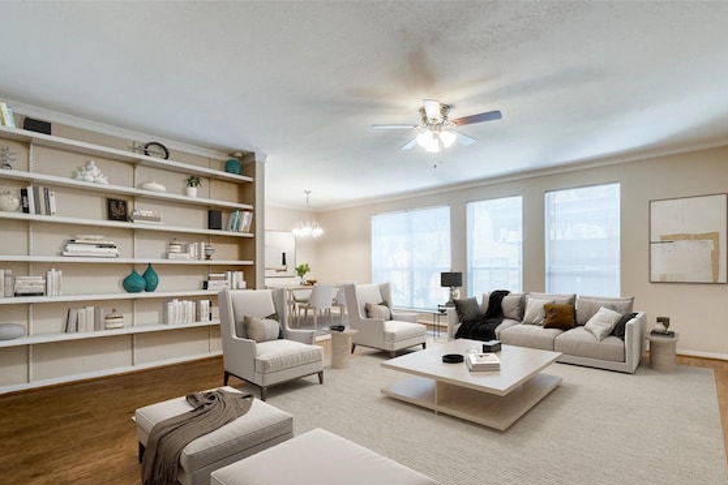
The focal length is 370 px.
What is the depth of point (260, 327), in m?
3.764
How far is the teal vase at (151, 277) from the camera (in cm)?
454.7
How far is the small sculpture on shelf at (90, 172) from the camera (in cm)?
408.2
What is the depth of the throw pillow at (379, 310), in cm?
510.2
